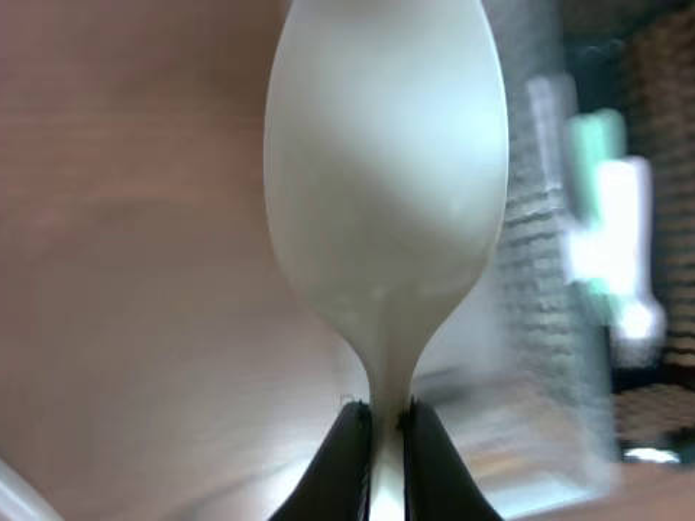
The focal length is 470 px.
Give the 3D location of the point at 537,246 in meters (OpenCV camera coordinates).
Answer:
(0.116, -0.008, 0.279)

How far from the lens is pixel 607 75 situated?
33.8 cm

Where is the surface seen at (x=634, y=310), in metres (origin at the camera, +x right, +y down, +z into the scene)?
(0.211, 0.037, 0.329)

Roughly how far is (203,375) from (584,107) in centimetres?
32.7

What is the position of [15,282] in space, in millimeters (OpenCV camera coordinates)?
(-201, 14, 299)

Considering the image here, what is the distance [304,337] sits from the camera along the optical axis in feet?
1.037

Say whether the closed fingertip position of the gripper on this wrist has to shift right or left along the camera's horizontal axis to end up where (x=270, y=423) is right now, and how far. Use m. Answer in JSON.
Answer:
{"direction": "left", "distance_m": 0.056}

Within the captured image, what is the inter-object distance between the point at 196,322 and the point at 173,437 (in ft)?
0.244

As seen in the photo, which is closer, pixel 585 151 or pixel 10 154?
pixel 10 154

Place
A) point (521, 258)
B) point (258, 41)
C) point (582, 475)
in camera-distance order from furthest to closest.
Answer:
1. point (258, 41)
2. point (521, 258)
3. point (582, 475)

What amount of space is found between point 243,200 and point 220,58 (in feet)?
0.314

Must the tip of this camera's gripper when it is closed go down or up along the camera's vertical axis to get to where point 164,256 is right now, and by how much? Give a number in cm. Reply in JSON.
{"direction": "up", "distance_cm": 3.6}

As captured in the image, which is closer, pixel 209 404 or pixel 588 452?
pixel 588 452

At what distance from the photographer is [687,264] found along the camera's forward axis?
308 mm

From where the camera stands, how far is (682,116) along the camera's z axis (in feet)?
0.979

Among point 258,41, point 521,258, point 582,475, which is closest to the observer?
point 582,475

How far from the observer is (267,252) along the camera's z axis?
1.035 ft

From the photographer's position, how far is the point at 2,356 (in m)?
0.296

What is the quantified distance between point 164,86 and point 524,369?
309 mm

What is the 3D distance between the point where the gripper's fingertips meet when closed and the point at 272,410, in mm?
233

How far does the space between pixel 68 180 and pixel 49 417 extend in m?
0.146

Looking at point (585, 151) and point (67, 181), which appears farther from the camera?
point (585, 151)

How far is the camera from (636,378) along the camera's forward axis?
12.96 inches

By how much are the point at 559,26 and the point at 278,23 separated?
0.204 metres

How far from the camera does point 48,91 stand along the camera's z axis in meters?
0.305

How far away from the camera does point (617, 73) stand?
13.27 inches

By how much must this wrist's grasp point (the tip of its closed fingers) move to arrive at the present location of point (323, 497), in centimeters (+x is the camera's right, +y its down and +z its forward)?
(-0.9, -0.4, -3.6)
